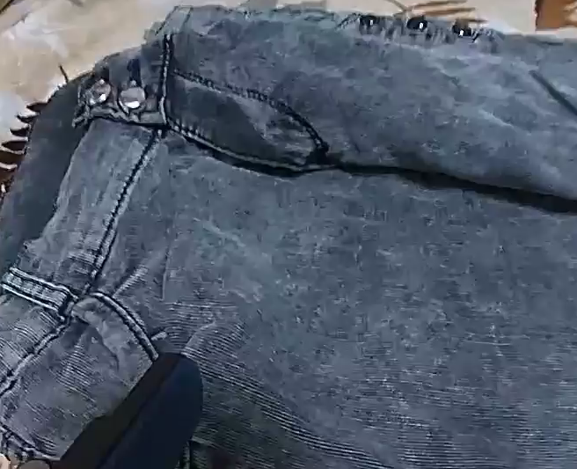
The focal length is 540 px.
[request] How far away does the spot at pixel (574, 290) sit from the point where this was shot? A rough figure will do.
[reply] 21 cm
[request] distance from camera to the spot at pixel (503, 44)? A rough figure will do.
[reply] 33 cm
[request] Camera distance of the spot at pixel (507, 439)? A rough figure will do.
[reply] 18 cm
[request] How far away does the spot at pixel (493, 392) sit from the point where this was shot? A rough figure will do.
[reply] 19 cm
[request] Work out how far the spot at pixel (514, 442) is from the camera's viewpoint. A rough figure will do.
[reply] 18 cm
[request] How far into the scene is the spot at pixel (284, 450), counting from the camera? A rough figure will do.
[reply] 18 cm
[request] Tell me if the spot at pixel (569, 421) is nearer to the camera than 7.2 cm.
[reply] no
